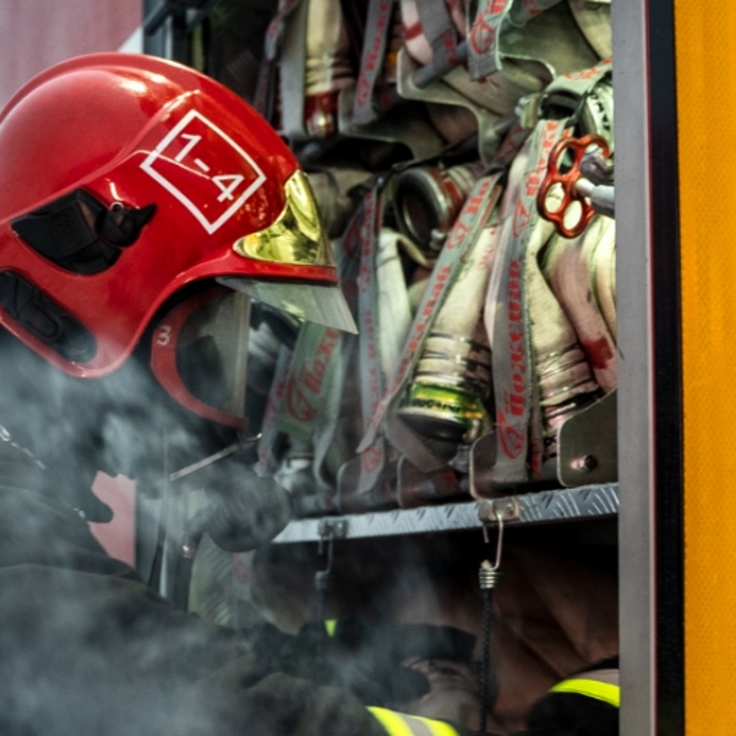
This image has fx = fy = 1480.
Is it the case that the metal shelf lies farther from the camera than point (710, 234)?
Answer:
Yes.
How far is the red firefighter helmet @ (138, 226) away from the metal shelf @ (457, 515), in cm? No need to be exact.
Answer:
36 centimeters.
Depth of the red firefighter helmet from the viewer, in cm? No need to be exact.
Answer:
123 centimeters.
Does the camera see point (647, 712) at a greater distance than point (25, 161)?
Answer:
No.
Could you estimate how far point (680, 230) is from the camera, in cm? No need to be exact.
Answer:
81 centimeters.
